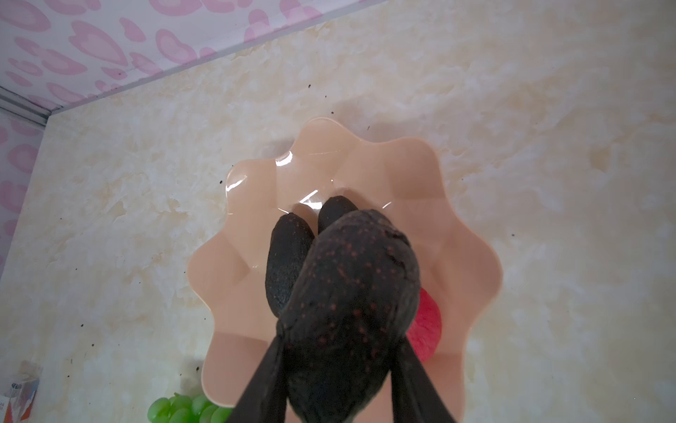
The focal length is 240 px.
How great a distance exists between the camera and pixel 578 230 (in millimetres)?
200

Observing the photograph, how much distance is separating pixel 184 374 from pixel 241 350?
0.407ft

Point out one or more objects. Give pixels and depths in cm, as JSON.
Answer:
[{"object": "fruit bowl", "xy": [472, 256], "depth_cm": 16.7}]

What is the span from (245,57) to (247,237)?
277 millimetres

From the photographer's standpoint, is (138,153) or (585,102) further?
(138,153)

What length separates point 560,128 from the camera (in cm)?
22.1

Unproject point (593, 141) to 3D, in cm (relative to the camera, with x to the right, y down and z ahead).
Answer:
(23.0, -5.9, 21.1)

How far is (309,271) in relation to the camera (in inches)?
3.47

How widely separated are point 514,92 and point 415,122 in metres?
0.098

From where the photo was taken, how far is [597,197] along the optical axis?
20.2 centimetres

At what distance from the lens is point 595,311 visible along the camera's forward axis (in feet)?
0.609

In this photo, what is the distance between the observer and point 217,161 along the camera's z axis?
1.095ft

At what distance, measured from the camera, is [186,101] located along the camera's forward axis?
0.382 m

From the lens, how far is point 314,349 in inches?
2.89

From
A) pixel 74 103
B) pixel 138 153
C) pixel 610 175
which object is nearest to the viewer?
pixel 610 175

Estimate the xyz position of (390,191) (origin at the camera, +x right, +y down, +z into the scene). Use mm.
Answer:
(51, -18, 222)

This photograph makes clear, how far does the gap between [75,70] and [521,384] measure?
2.549ft
